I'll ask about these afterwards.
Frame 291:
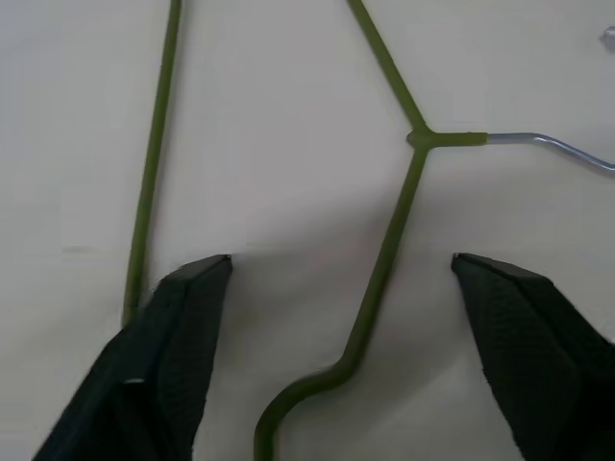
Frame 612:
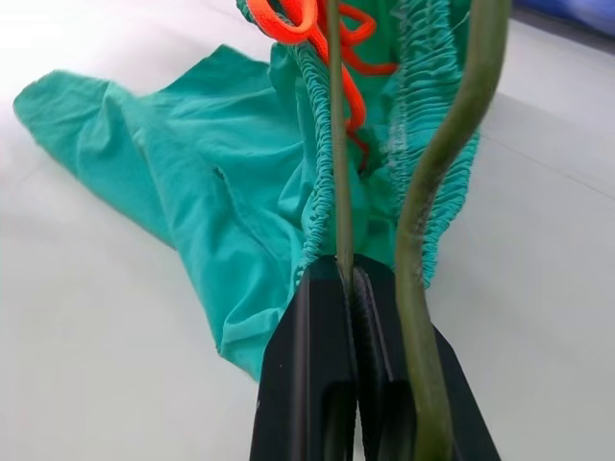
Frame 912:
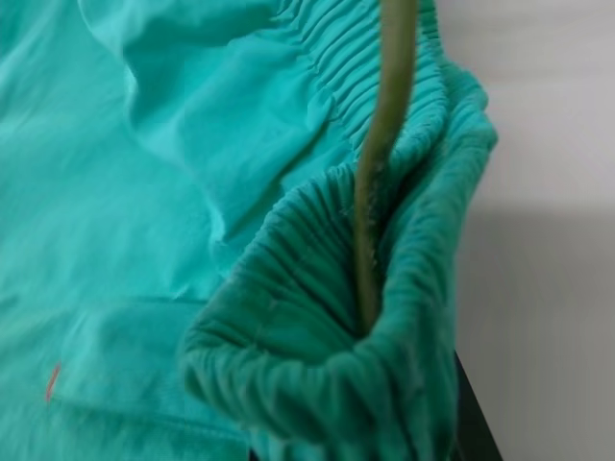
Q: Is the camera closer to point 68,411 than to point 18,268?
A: Yes
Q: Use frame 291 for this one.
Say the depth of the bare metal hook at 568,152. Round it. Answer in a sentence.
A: Judging by eye, the bare metal hook at 568,152 is 11 cm from the camera.
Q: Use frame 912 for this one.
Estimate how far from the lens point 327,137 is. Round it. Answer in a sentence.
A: Judging by eye, point 327,137 is 10 cm from the camera.
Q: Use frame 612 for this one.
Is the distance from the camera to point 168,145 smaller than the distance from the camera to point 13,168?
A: Yes
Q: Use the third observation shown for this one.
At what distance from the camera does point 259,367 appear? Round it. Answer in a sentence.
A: From where the picture was taken, point 259,367 is about 6 cm away.
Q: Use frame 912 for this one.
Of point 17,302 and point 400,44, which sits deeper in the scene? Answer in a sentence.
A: Of point 17,302 and point 400,44, the more distant from the viewpoint is point 17,302.
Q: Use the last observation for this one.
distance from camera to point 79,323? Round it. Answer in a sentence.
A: The camera is separated from point 79,323 by 15 cm.
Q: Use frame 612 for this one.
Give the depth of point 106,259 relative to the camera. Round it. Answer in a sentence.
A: In camera coordinates, point 106,259 has a depth of 22 cm.
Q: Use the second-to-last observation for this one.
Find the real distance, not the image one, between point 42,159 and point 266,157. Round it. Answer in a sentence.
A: Point 42,159 and point 266,157 sit about 18 cm from each other.
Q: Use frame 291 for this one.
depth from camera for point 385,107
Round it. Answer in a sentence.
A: Point 385,107 has a depth from the camera of 12 cm.
